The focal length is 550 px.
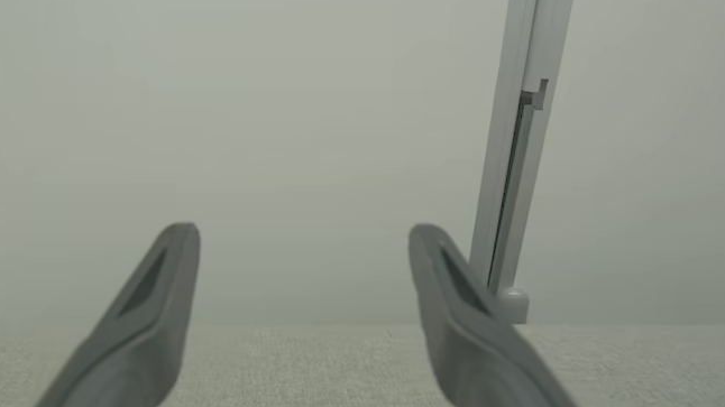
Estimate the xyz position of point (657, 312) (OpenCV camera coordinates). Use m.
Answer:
(0.392, 0.146, 0.758)

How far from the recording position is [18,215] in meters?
0.600

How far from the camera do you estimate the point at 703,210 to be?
2.331ft

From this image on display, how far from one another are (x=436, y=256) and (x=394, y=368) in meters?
0.268

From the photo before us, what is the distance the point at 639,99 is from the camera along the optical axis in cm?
64.7

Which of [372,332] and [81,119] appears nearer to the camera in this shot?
[372,332]

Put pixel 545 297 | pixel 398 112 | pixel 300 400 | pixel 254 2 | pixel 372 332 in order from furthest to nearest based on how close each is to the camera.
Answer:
pixel 545 297 → pixel 398 112 → pixel 254 2 → pixel 372 332 → pixel 300 400

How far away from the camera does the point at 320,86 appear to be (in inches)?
23.39

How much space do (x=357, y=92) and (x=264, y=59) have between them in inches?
4.17

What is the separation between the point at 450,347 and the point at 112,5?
573 mm

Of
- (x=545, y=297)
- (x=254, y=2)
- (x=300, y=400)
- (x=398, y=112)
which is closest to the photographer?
(x=300, y=400)

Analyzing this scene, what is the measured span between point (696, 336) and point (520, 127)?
0.303 meters

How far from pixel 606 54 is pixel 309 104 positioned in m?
0.332

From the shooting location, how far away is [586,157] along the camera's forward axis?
666 mm

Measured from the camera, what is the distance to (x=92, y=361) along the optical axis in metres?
0.071

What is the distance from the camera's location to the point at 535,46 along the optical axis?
2.012 feet

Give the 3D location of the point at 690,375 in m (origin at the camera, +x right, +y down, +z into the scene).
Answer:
(0.208, 0.109, 0.360)

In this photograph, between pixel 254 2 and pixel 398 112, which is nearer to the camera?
pixel 254 2

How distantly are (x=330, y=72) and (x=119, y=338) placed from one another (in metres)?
0.539

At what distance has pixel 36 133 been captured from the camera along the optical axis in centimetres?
57.1

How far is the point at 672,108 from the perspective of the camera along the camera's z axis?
0.657 metres

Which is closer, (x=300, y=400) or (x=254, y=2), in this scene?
(x=300, y=400)

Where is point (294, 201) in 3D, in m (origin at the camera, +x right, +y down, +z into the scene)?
(-0.078, -0.002, 0.636)
